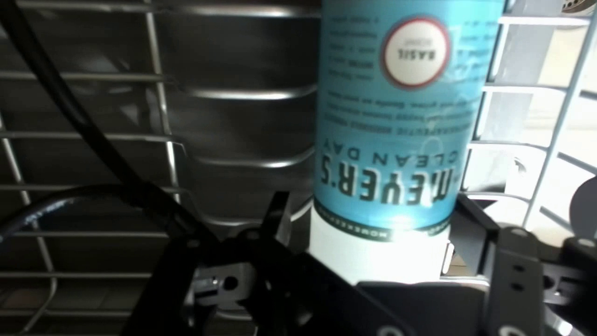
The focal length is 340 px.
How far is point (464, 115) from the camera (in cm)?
11.9
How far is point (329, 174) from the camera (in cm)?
13.7
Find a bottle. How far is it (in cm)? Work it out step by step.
Location: (392, 130)
Opposite edges: (315, 135), (468, 144)
Apparent size = √((468 - 315)² + (144 - 135)²) = 153 px
Actual size ≈ 5.8 cm
Distance from the camera = focal length × actual size / apparent size = 340 × 5.8 / 153 = 12.9 cm
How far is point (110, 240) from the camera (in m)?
0.209
